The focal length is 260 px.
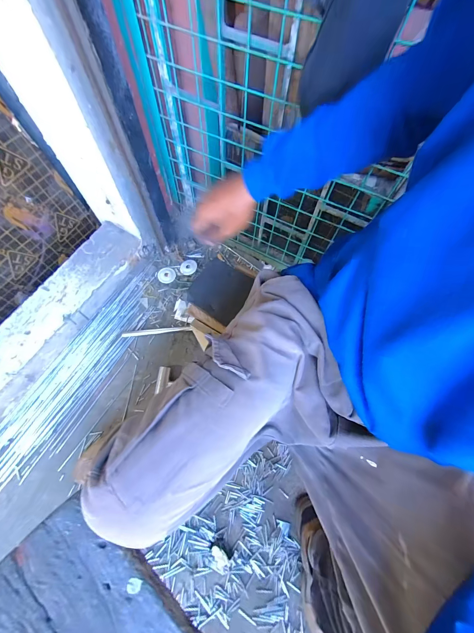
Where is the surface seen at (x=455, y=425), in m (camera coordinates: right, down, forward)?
(0.184, 0.091, 0.223)

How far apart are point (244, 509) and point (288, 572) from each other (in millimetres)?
171

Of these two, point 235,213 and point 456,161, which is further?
point 235,213

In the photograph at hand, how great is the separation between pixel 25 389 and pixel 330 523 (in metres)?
0.824

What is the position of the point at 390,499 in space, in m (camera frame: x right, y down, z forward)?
(0.194, 0.231, 0.334)

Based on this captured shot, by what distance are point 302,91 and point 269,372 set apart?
0.414 meters

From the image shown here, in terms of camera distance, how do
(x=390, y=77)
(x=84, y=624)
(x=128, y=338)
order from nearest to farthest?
(x=390, y=77)
(x=84, y=624)
(x=128, y=338)

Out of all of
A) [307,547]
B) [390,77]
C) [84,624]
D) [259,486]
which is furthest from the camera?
[259,486]

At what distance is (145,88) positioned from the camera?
23.05 inches

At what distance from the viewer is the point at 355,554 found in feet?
1.059

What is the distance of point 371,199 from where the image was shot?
0.590m

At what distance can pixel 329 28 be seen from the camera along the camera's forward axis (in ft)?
1.063

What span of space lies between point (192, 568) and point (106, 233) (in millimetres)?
972

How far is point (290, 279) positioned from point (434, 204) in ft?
0.716

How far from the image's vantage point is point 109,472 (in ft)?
0.900

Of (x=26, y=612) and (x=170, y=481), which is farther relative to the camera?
(x=26, y=612)

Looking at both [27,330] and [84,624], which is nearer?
[84,624]

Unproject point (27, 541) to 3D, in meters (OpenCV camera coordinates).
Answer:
(-0.265, 0.284, 0.333)

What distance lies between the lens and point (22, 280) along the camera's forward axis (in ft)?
2.665

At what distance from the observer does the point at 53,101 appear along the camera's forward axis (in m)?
0.561

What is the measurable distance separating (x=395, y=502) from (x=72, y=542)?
0.408 metres

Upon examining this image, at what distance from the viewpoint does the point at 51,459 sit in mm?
706

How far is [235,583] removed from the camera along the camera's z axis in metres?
0.638
